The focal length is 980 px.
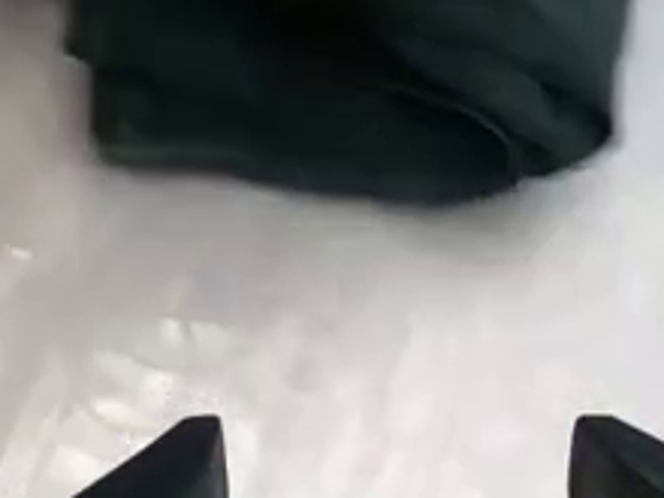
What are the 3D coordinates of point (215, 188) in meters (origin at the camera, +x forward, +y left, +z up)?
(0.422, 0.050, 0.025)

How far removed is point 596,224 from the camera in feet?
1.468

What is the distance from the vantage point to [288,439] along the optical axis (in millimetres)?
366

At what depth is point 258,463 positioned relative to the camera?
0.358 meters

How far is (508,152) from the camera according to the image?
1.346 ft

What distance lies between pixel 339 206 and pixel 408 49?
0.075m

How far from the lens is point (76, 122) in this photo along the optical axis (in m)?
0.430

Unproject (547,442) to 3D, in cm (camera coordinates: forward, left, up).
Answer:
(38.3, -8.4, -7.6)

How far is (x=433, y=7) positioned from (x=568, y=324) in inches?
5.63

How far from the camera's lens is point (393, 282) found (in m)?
0.413

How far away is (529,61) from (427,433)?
6.02 inches

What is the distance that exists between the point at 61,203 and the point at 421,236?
0.153 meters

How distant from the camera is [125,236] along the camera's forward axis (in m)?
0.402

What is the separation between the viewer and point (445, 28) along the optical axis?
388 mm

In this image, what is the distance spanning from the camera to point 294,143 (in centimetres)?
41.9

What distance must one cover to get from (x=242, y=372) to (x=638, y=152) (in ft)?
0.746

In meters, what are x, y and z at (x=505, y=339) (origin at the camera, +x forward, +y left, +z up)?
(0.407, -0.072, -0.038)

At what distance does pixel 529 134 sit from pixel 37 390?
0.218m
